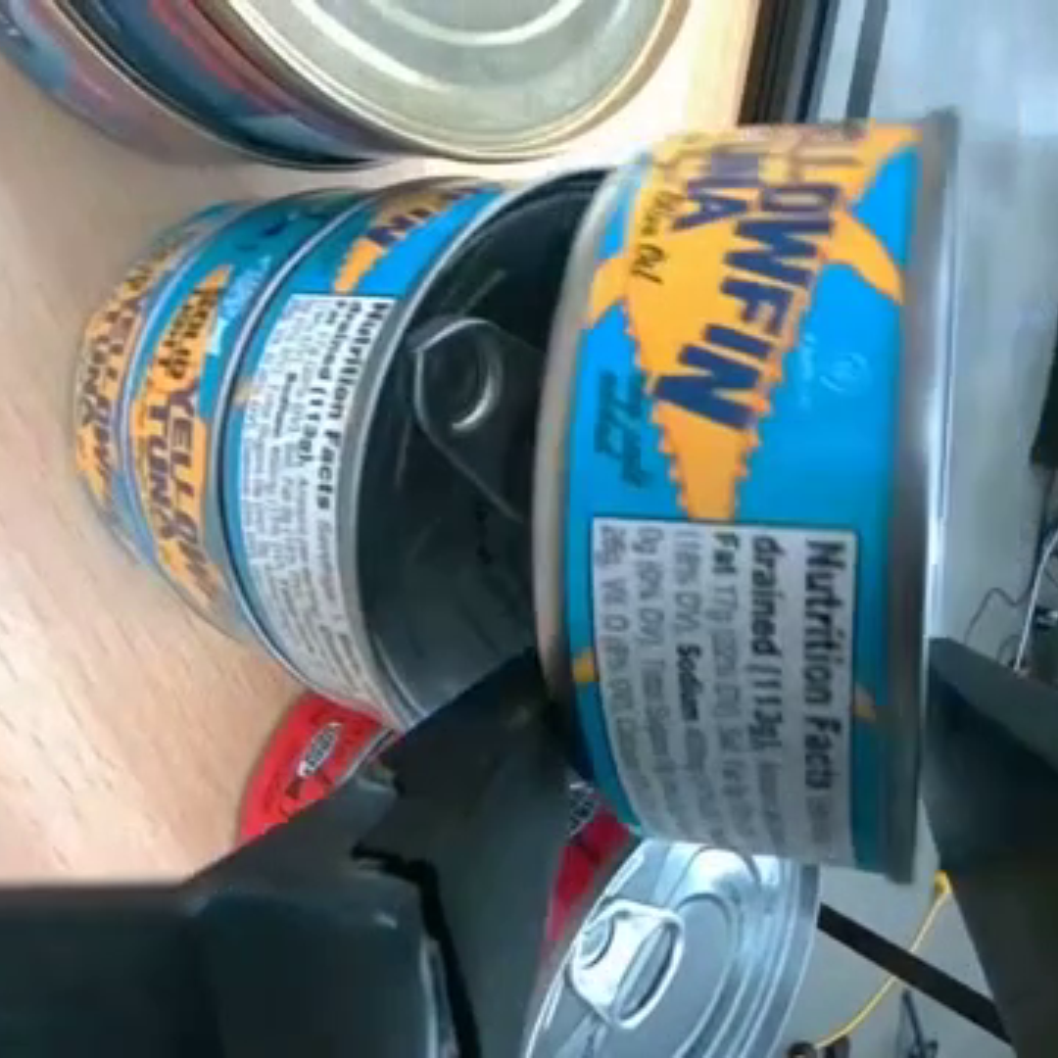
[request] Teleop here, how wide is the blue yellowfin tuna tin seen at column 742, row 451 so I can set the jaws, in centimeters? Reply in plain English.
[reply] The blue yellowfin tuna tin seen at column 742, row 451 is roughly 3.5 cm across.
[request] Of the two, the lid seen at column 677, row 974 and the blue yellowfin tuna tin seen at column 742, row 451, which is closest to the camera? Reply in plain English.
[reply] Checking the lid seen at column 677, row 974 against the blue yellowfin tuna tin seen at column 742, row 451, the one with less depth is the blue yellowfin tuna tin.
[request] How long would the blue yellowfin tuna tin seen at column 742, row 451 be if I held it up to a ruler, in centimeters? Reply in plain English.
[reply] The physical length of the blue yellowfin tuna tin seen at column 742, row 451 comes to roughly 7.3 cm.
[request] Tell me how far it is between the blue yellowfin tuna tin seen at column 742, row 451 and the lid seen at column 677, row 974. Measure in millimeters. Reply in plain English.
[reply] The blue yellowfin tuna tin seen at column 742, row 451 and the lid seen at column 677, row 974 sit about 122 mm from each other.
